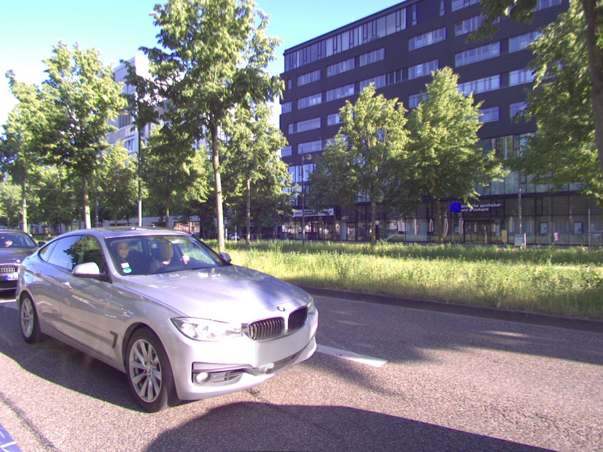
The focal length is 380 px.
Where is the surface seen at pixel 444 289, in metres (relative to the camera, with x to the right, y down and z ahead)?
(2.67, 1.17, 7.28)

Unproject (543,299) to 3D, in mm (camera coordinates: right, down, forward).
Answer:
(3915, 1158, 6406)

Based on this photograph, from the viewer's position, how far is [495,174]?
3071 centimetres

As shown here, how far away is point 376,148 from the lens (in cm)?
2008

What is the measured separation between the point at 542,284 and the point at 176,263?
18.7 feet

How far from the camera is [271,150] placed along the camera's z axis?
26.9 meters

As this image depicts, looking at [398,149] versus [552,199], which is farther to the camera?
[552,199]

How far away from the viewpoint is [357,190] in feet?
72.2

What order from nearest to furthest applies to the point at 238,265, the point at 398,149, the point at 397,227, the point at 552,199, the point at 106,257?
the point at 106,257 → the point at 238,265 → the point at 398,149 → the point at 552,199 → the point at 397,227

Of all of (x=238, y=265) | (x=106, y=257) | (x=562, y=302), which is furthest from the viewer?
(x=562, y=302)

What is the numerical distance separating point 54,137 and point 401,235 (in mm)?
38502

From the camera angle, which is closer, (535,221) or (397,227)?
(535,221)

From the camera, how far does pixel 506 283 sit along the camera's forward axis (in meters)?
6.73

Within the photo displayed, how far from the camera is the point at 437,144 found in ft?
89.6

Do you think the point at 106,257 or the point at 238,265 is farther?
the point at 238,265

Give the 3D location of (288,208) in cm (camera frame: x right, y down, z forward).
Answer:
(-149, -183, 4033)

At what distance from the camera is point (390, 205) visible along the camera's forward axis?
3237cm

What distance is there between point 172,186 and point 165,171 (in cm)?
135

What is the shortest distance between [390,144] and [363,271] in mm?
14076

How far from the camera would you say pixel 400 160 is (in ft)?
67.4

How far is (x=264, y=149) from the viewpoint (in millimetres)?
26305

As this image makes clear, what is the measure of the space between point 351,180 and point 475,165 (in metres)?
10.1

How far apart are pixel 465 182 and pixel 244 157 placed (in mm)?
17469
